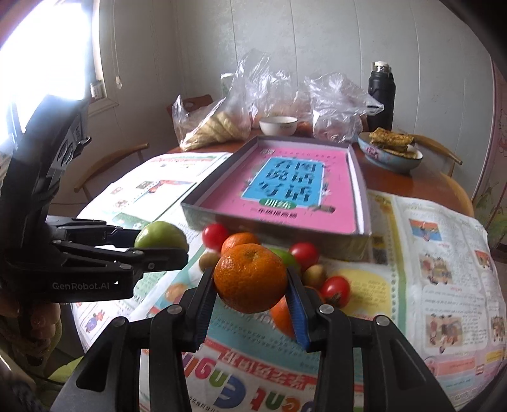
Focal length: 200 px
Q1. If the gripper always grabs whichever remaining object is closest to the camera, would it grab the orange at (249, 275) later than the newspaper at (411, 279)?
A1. no

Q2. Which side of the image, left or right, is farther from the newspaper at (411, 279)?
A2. left

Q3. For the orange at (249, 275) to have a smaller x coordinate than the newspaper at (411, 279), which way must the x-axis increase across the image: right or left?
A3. right

